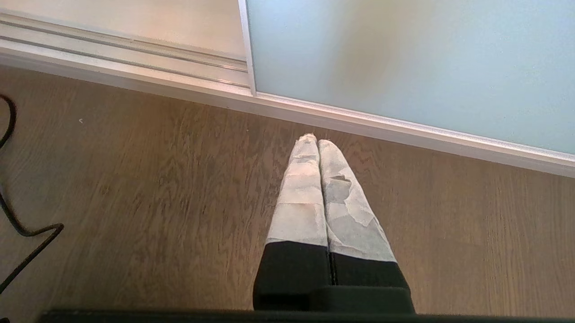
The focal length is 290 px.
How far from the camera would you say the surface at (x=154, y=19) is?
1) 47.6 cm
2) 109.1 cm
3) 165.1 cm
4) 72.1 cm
4
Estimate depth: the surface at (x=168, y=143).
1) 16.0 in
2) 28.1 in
2
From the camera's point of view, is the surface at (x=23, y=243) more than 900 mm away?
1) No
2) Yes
1
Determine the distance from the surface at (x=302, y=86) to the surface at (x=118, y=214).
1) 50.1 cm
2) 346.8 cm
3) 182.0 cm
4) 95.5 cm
1
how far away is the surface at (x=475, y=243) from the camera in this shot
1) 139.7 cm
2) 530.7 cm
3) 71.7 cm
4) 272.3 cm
3
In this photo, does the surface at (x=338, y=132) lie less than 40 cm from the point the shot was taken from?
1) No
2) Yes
1
